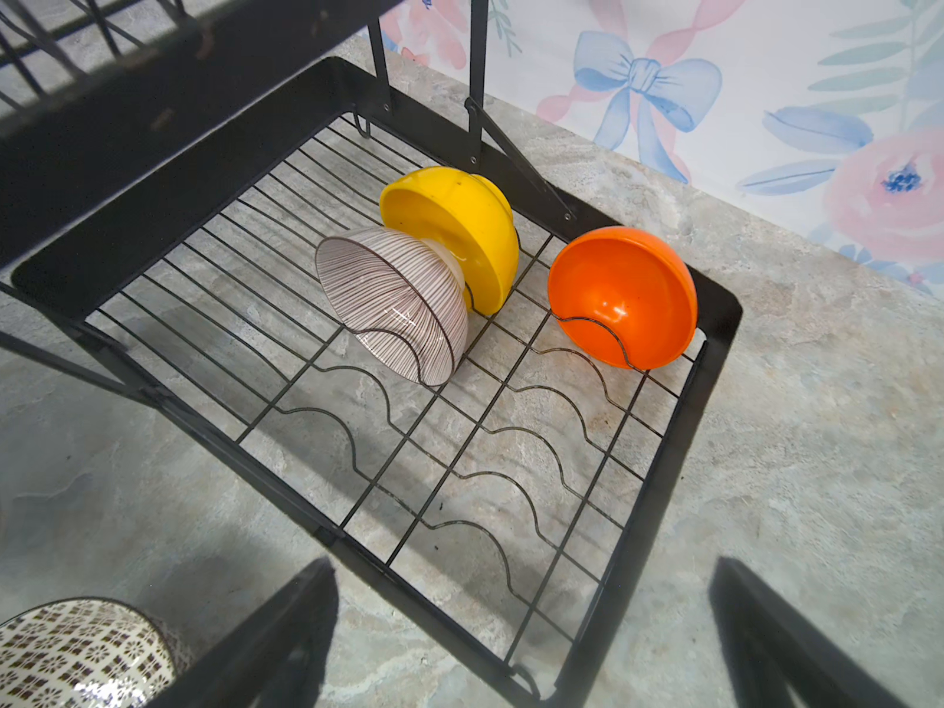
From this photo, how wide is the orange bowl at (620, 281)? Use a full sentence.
The real-world width of the orange bowl at (620, 281) is close to 4.3 inches.

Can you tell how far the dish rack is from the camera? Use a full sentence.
Relative to the camera, the dish rack sits at a depth of 11.5 inches.

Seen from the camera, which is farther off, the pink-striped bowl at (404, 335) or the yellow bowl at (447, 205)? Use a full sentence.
Comparing how far the pink-striped bowl at (404, 335) and the yellow bowl at (447, 205) are from the camera, the farther is the pink-striped bowl.

